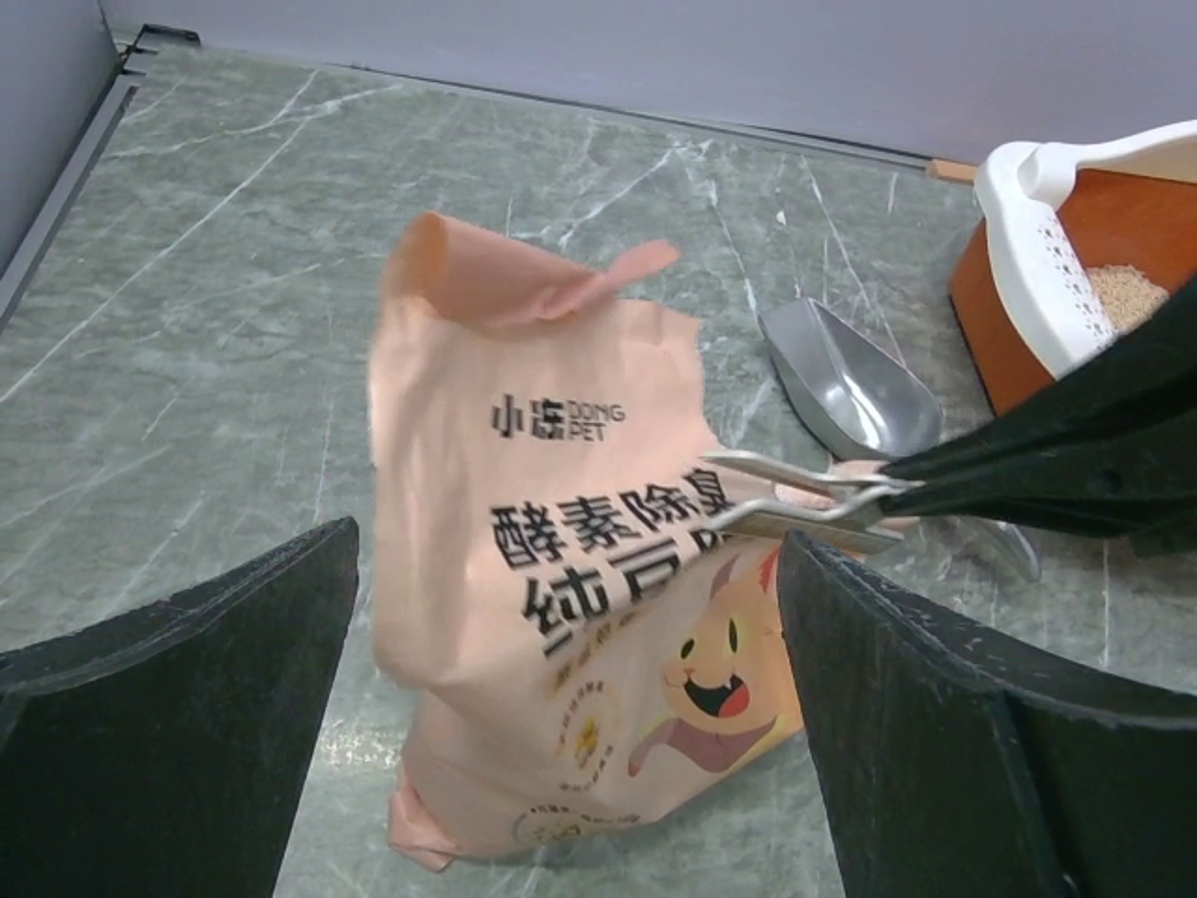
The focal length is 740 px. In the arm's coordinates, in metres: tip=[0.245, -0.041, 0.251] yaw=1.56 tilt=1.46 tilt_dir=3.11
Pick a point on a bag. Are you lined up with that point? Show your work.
Bag: pixel (588, 644)
Spot straight below the gripper: (525, 642)
Offset right in the picture ~ 0.022 m
Offset up in the picture ~ 0.008 m
Picture right, in the arm's axes = (cos(yaw), sin(yaw)) = (cos(1.56), sin(1.56)) = (0.011, 1.000)
Picture up, in the arm's axes = (-sin(yaw), cos(yaw)) = (-1.000, 0.011)
Move = offset right * picture right + offset up * picture up = 0.022 * (0.011, 1.000) + 0.008 * (-1.000, 0.011) = (-0.008, 0.022) m
Goal = tip + move = (0.245, -0.041) + (-0.008, 0.022) = (0.237, -0.019) m
Length of the move = sqrt((-0.008)**2 + 0.022**2) = 0.023 m
Lined up (within 0.02 m)? 0.023 >= 0.02, so no
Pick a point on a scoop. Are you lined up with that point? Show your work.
Scoop: pixel (853, 397)
Spot straight below the gripper: (525, 642)
Offset right in the picture ~ 0.234 m
Offset up in the picture ~ 0.248 m
Picture right, in the arm's axes = (cos(yaw), sin(yaw)) = (cos(1.56), sin(1.56)) = (0.011, 1.000)
Picture up, in the arm's axes = (-sin(yaw), cos(yaw)) = (-1.000, 0.011)
Move = offset right * picture right + offset up * picture up = 0.234 * (0.011, 1.000) + 0.248 * (-1.000, 0.011) = (-0.245, 0.237) m
Goal = tip + move = (0.245, -0.041) + (-0.245, 0.237) = (0.000, 0.196) m
Length of the move = sqrt((-0.245)**2 + 0.237**2) = 0.341 m
Lined up (within 0.02 m)? 0.341 >= 0.02, so no
